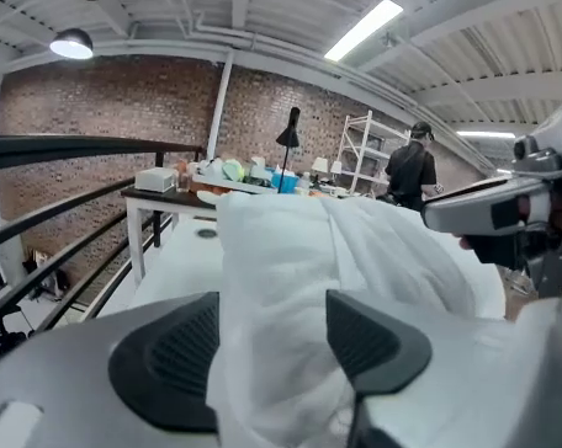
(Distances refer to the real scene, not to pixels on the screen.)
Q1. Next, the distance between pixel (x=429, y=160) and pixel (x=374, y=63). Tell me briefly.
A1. The distance is about 1.79 m.

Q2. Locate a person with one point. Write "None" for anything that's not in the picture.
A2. (x=411, y=168)

